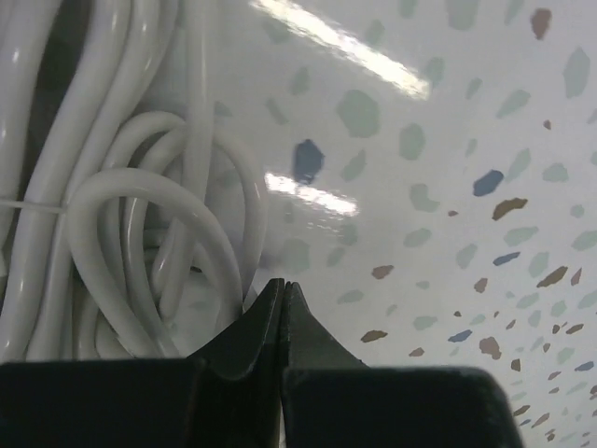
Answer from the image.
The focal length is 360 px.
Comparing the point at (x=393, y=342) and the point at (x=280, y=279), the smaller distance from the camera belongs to the point at (x=280, y=279).
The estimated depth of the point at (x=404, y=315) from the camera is 0.200m.
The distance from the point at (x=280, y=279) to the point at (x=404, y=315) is 0.090m.
